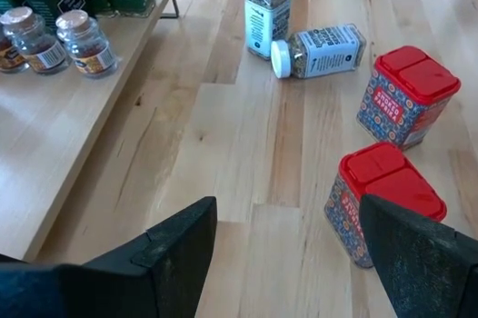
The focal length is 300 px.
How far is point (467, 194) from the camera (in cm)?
27.9
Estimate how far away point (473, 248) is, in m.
0.064
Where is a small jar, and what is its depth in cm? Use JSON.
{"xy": [87, 45], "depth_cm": 29.2}
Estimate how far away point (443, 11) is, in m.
0.447
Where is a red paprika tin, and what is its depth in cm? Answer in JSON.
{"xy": [413, 86], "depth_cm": 24.7}
